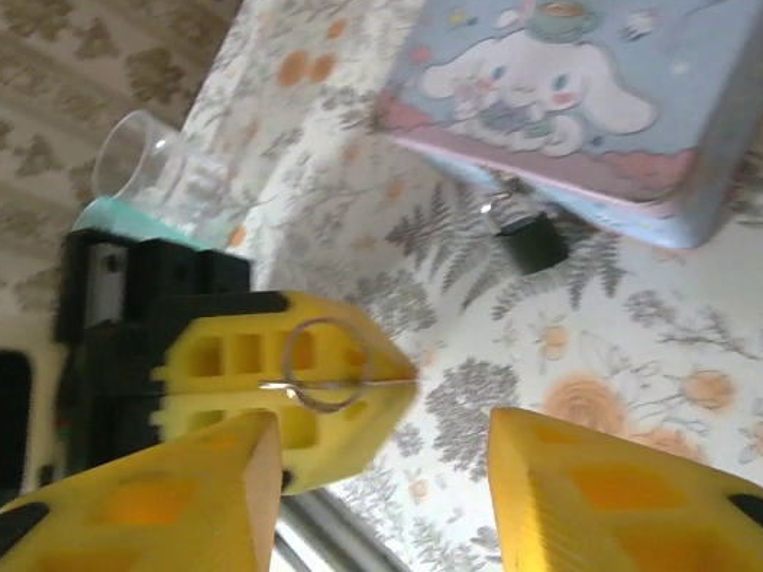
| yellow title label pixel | not in the image |
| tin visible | Y |
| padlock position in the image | (534, 242) |
